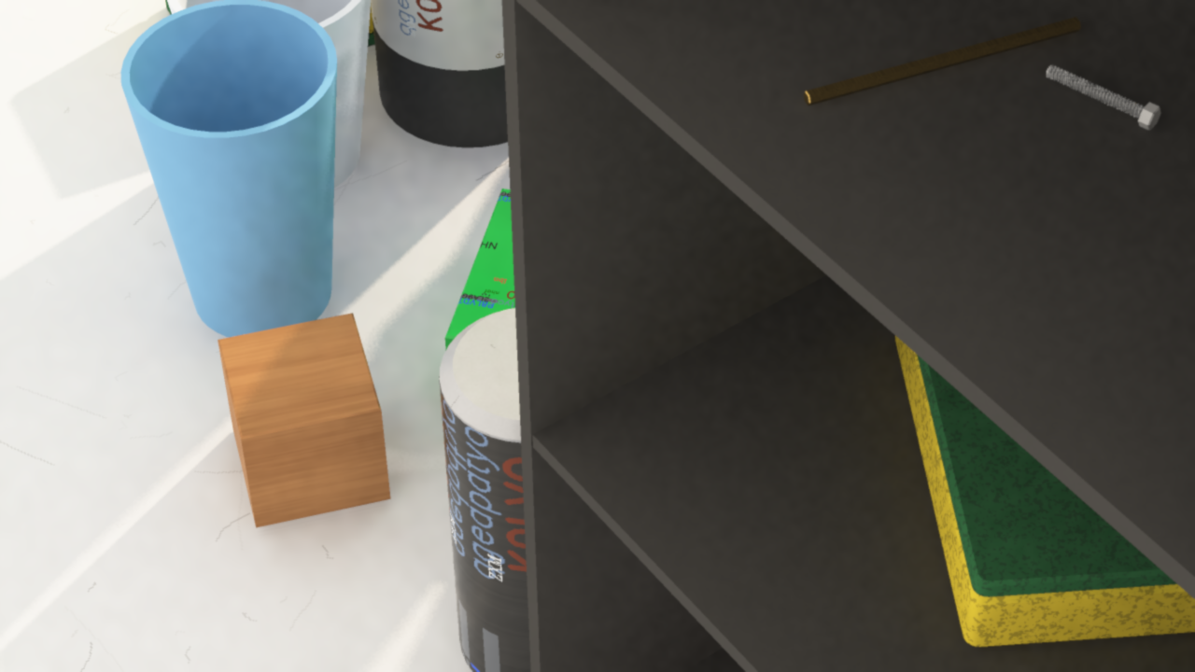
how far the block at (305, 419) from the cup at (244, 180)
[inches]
3.4 in

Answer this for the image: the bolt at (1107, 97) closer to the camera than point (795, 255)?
yes

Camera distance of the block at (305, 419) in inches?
31.5 in

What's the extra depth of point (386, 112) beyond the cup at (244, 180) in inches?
6.2 in

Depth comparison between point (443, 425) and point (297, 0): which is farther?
point (297, 0)

